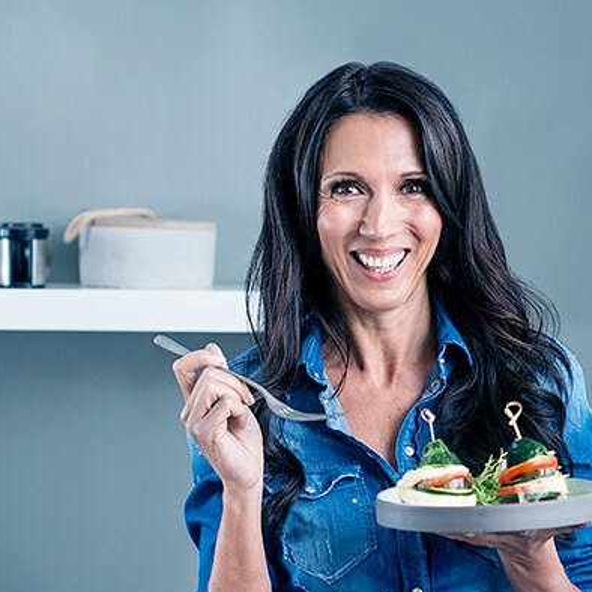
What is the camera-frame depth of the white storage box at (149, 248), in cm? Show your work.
Edges: (63, 240), (217, 240)
Real size across the line of sight ≈ 20.4 cm
Size in pixels = 217 - 63 = 154 px
Focal length ≈ 1250 px
Distance = focal length × real size / size in pixels = 1250 × 20.4 / 154 = 165.6 cm
